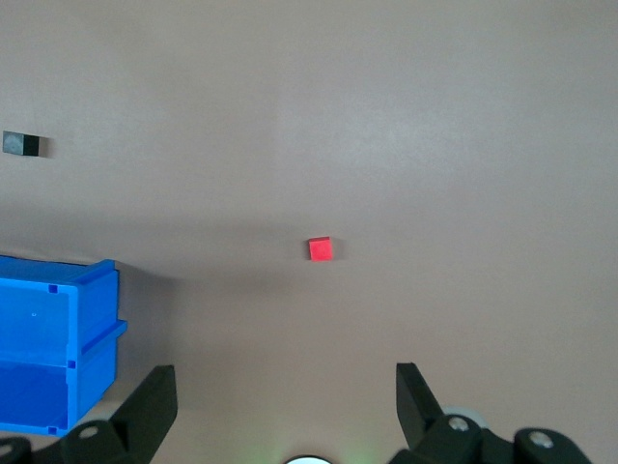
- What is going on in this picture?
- A gripper's two dark fingers reach in over a plain greyish surface with a red cube, a black cube and a blue plastic bin on it.
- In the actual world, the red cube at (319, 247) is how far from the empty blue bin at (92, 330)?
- Approximately 394 mm
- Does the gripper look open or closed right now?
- The gripper is open, with its two fingers spread well apart.
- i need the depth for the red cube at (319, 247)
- Approximately 638 mm
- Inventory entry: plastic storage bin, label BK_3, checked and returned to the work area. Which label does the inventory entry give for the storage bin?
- The entry gives the label BK_3.
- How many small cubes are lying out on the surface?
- Two cubes
